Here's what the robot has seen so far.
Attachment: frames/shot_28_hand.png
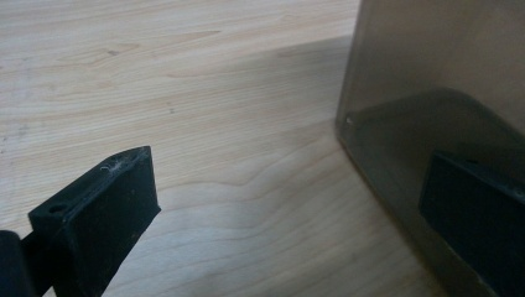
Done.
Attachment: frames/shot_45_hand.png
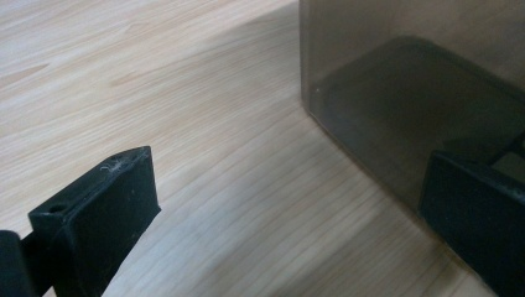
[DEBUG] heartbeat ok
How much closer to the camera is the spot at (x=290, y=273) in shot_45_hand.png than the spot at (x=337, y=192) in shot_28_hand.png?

2.7 centimeters

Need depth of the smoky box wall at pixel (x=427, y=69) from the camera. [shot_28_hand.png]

9.5 centimeters

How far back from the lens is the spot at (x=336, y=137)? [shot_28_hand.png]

17.4 centimeters

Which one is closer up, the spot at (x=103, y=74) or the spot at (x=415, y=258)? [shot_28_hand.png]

the spot at (x=415, y=258)

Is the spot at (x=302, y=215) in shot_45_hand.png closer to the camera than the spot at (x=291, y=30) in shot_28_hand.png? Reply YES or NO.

YES

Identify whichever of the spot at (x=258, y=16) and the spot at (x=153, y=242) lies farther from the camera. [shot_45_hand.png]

the spot at (x=258, y=16)

